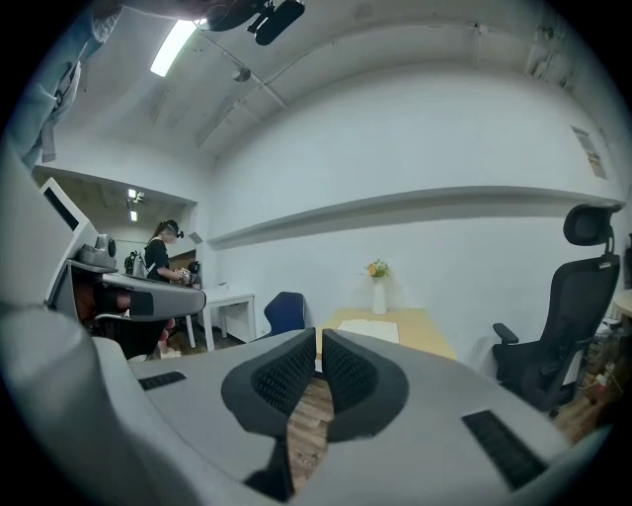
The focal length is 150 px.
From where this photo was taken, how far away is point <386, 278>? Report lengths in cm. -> 101.2 cm
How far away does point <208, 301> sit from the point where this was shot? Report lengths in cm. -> 122.1 cm
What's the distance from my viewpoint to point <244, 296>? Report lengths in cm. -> 155.6 cm
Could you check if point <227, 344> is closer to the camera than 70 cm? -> no
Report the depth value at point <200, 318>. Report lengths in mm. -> 1991 mm
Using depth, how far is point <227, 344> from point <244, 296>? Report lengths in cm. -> 91.5 cm
